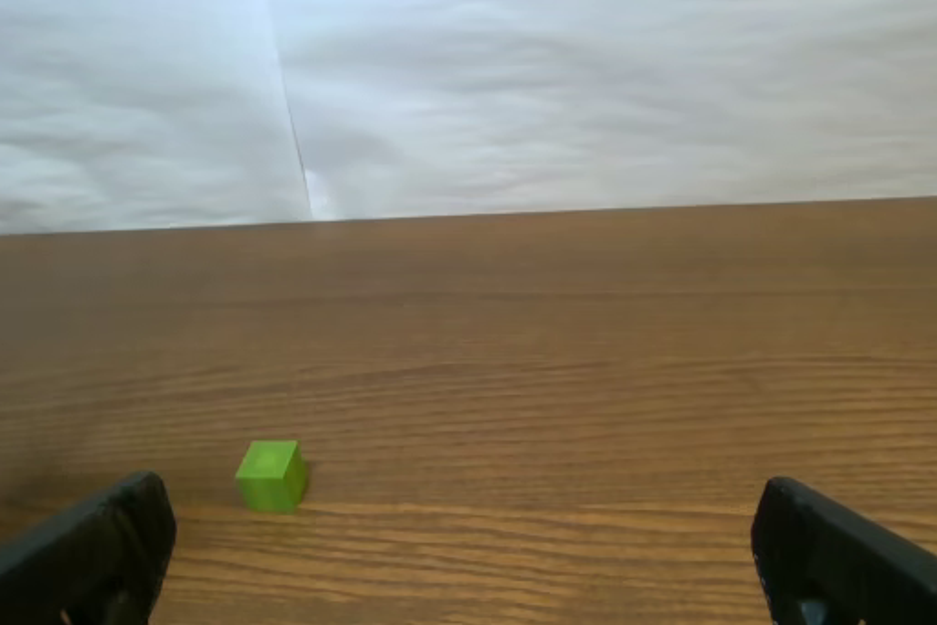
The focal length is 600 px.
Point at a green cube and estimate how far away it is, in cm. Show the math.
Position in the image: (271, 477)
Edge pixels: (236, 476), (307, 476)
Span in pixels = 307 - 236 = 71 px
Actual span ≈ 3.7 cm
Depth = focal length · actual span / span in pixels = 600 · 3.7 / 71 = 31.3 cm
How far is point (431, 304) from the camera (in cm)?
48.8
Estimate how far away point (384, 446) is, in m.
0.355
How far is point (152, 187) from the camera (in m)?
0.653
